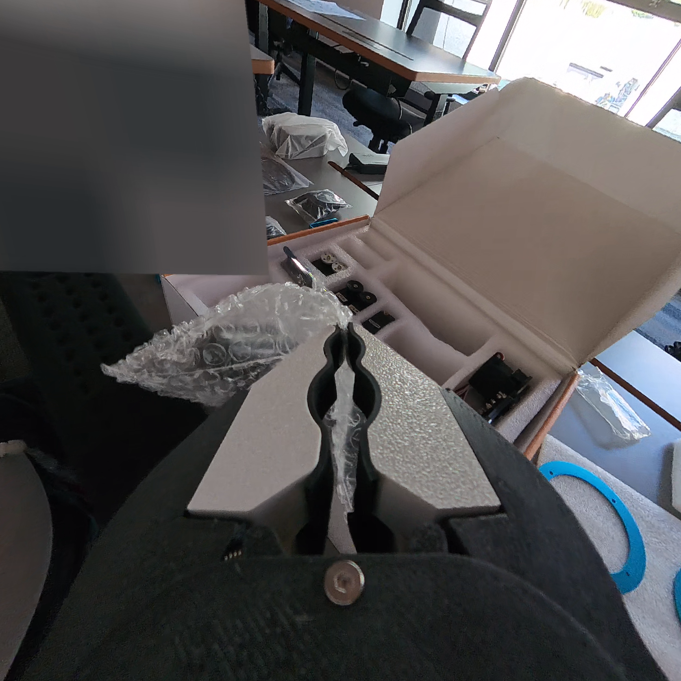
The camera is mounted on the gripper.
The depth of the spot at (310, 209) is 58.6 centimetres.
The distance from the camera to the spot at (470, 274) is 41.3 centimetres.
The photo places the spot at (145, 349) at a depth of 16.6 centimetres.
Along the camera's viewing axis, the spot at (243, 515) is 6.2 centimetres out.
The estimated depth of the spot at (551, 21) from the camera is 268.2 centimetres.
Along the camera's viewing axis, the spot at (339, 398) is 14.9 centimetres out.
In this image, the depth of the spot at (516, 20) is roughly 279.8 centimetres.
